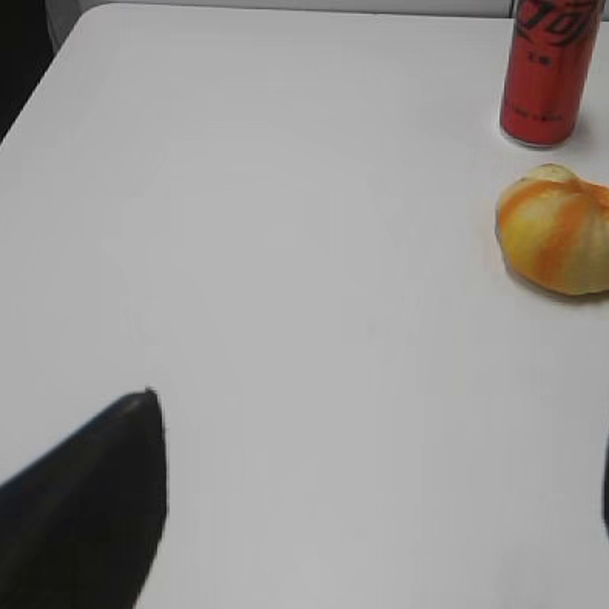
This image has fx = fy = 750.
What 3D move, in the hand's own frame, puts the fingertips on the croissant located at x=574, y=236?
10.6 centimetres right, 6.4 centimetres down, 28.7 centimetres forward.
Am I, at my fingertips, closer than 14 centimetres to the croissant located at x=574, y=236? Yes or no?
No.
